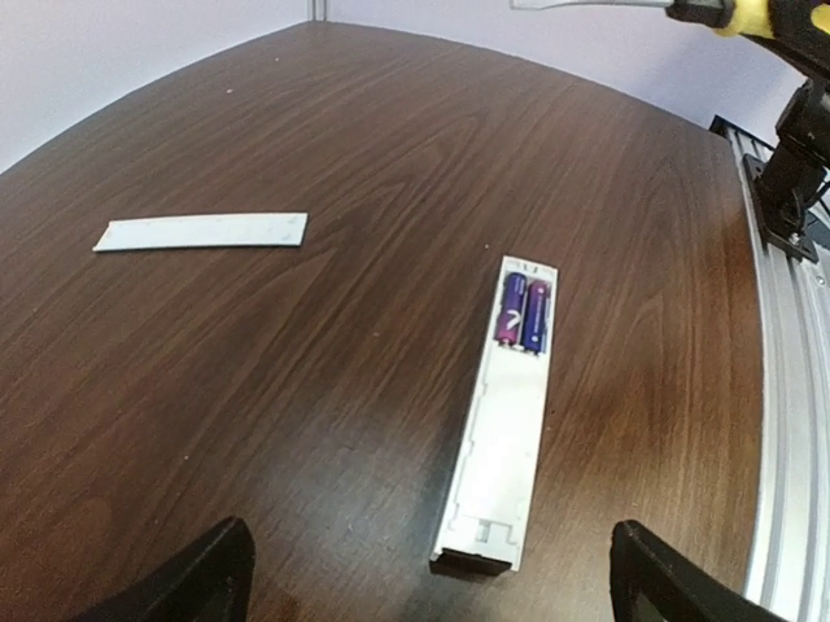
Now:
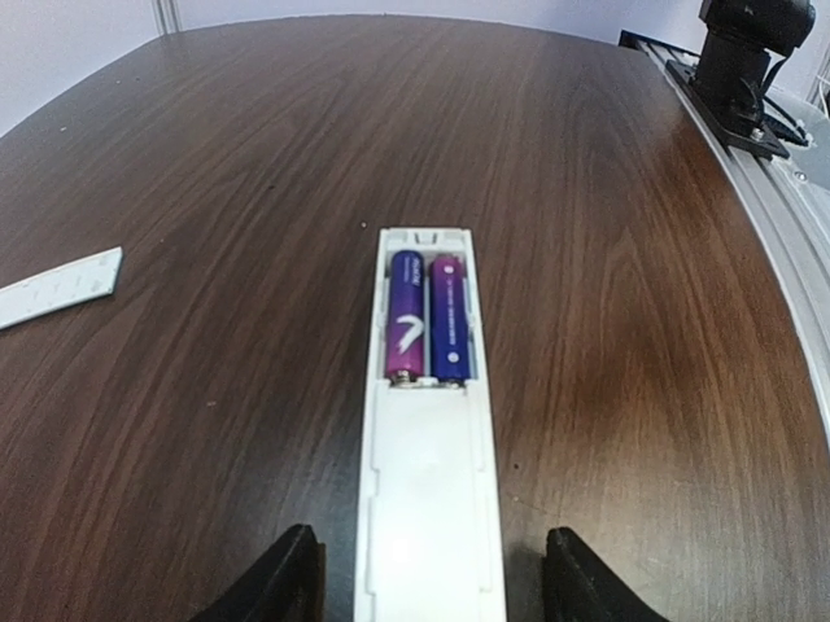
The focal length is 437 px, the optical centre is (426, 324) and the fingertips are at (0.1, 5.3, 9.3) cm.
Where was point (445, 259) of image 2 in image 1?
[539, 284]
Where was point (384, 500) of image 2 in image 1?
[486, 399]
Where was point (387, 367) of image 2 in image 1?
[497, 335]
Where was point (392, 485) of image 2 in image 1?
[492, 393]
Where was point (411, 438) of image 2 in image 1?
[505, 374]
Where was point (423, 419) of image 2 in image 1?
[513, 367]
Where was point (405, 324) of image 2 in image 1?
[511, 315]
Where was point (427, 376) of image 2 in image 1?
[518, 345]
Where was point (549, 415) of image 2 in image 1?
[578, 390]
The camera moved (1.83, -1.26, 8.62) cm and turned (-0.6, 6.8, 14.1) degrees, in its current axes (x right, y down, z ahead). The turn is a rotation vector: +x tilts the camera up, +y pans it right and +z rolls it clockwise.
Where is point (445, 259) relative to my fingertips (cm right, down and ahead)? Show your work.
Match in image 1: (539, 284)
Lens distortion: too large to triangulate
Estimated depth ≈ 12.9 cm
Right of the camera = (x − centre x) × depth / focal length = (445 − 426) × 12.9 / 437 = 0.6 cm
Down from the camera = (y − centre y) × depth / focal length = (259 − 324) × 12.9 / 437 = -1.9 cm
Offset = (right, down, depth) − fingertips = (0.6, -1.9, 12.9) − (0.1, 5.3, 9.3) = (0.5, -7.2, 3.6) cm
Between the fingers? no
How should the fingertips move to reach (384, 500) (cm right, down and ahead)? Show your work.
Match in image 1: (486, 399)
Lens distortion: small
Without the rotation = (486, 399) rotated by (0.6, -6.8, -14.1) degrees = (450, 383)
Parallax in y = 383 − 500 = -117 px
Pixels from centre = 383 − 324 = 59 px
Depth = (focal length × move down − pixels from centre × move ahead) / parallax = (437 × (-1.26) − 59 × 8.62) / (-117) = (-550.62 − 508.58) / (-117) = -1059.2 / (-117) = 9.1 cm
Right of the camera ≈ -0.9 cm
Down from the camera ≈ 3.9 cm
Offset = (right, down, depth) − fingertips = (-0.9, 3.9, 9.1) − (0.1, 5.3, 9.3) = (-1.0, -1.4, -0.2) cm
Between the fingers? maybe
